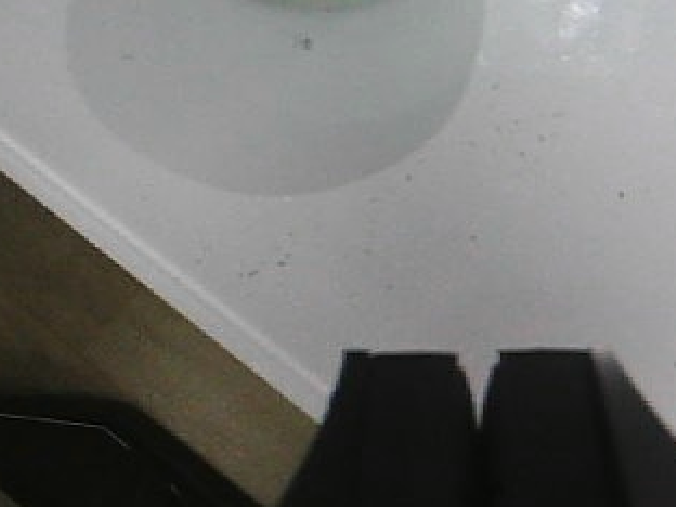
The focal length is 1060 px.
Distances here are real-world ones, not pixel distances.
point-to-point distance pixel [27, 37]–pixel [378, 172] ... 131mm
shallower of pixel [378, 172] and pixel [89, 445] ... pixel [378, 172]
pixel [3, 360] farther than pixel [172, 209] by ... 738mm
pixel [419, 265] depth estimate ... 353mm
